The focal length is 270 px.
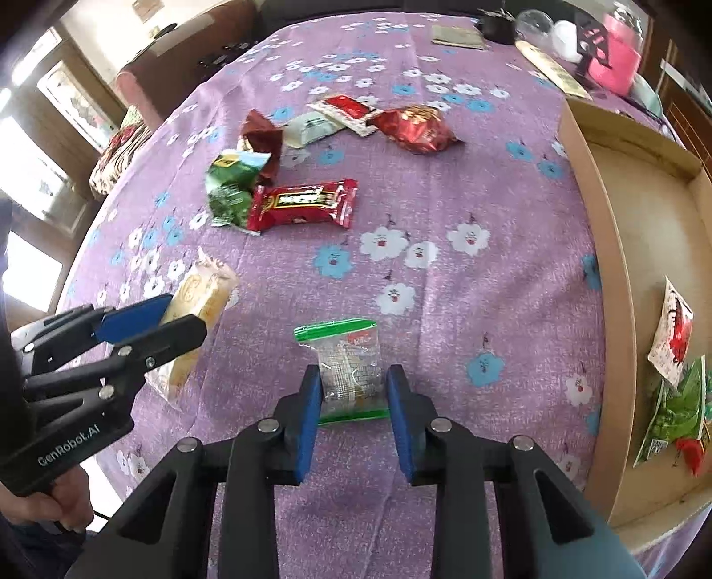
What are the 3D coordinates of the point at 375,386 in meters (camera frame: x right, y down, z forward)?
(0.009, 0.038, 0.119)

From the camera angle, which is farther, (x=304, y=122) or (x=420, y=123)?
(x=304, y=122)

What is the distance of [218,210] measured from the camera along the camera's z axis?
172mm

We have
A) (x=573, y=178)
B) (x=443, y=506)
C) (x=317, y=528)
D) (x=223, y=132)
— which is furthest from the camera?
(x=223, y=132)

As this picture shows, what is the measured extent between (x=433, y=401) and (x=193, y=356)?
0.131 meters

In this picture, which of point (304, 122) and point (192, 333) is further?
point (304, 122)

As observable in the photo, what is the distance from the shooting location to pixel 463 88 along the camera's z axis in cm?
19.7

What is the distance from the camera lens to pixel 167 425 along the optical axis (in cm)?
13.7

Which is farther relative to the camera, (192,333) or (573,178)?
(573,178)

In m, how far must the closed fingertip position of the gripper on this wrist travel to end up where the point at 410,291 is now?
0.052

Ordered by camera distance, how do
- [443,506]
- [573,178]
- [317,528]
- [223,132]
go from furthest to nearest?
[223,132], [573,178], [317,528], [443,506]

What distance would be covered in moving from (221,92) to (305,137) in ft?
0.878

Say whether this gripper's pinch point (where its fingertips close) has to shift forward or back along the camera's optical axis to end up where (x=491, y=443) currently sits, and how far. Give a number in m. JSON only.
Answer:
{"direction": "back", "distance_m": 0.059}

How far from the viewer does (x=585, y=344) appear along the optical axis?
0.367 feet

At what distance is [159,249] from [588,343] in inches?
12.74

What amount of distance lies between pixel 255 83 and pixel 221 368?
0.369m

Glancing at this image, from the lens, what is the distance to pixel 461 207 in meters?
0.154

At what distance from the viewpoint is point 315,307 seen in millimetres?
149

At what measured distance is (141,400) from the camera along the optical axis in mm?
147

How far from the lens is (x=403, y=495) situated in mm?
107

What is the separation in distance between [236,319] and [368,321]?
84 millimetres

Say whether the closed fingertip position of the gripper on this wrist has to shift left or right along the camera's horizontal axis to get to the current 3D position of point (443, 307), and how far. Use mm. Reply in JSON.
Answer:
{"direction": "right", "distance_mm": 45}

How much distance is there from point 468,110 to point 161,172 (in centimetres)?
33.7

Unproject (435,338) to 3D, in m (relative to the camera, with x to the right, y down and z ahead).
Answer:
(0.040, 0.019, 0.132)

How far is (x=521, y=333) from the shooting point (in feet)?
0.404

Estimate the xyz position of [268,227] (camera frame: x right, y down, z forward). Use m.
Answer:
(-0.059, -0.050, 0.174)

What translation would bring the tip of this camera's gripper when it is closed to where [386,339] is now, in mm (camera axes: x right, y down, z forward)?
(15, -18, 7)
